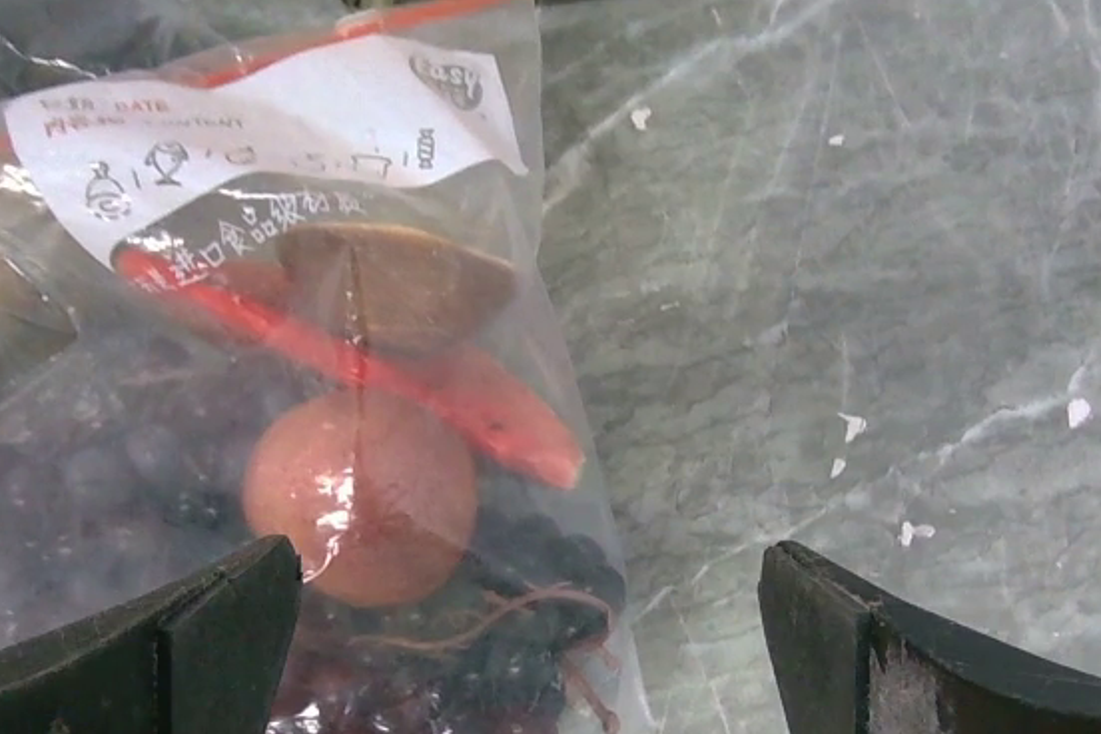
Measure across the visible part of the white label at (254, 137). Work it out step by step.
Real span: about 13.0 cm
Endpoints: (36, 186), (501, 83)
Span in the image = sqrt((501 - 36)^2 + (186 - 83)^2) = 476 px
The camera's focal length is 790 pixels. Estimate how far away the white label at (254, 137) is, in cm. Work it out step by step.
Distance from the camera = focal length * real span / span in the image = 790 * 13.0 / 476 = 21.6 cm
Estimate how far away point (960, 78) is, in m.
0.304
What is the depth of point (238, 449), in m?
0.217
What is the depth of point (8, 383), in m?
0.236
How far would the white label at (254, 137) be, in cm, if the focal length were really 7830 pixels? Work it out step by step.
Distance from the camera = focal length * real span / span in the image = 7830 * 13.0 / 476 = 213.8 cm
